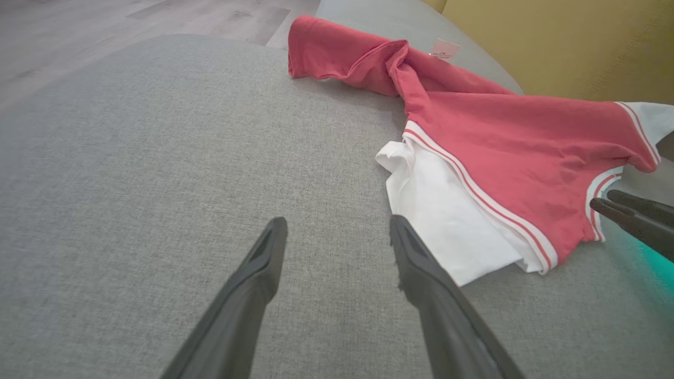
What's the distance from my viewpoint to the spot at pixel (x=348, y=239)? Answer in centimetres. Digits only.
16.7

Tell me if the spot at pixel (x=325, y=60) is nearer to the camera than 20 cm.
no

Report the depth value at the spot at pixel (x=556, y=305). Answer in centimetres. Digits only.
16.5

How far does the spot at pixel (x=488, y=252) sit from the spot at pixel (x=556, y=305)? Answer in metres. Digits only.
0.067

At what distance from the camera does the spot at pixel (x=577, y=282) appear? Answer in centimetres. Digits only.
18.0

